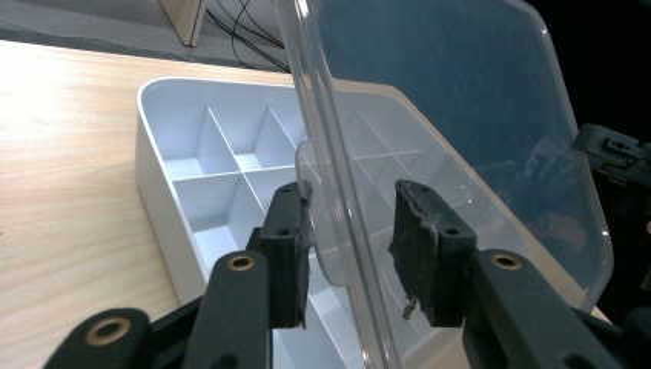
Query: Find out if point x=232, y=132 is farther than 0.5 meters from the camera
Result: No.
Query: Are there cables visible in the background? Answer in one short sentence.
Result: Yes, some dark cables are visible in the background.
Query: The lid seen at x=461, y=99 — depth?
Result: About 0.208 meters.
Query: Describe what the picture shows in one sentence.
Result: Two black gripper fingers are positioned on either side of the edge of a transparent lid, with a white divided box on a light wood-grain surface behind them.
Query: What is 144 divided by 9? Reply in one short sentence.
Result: 144 divided by 9 is 16.
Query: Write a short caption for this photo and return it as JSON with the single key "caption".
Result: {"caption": "A robot gripper at the clear lid of a white compartment box on a wooden surface"}
